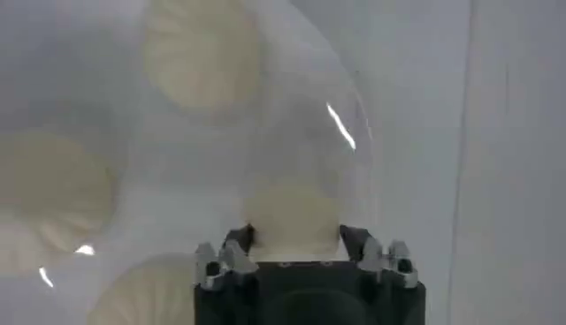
Camera-to-point at <159, 168> range in centimetres? Number only.
20.4

Estimate how far the point at <235, 220> lies from the plate located at <355, 115> in the physical scene. Give it in centimetres. Number only.
13.9

The point at <235, 220> and the plate located at <355, 115>: which of them is farther from the lens?
plate located at <355, 115>

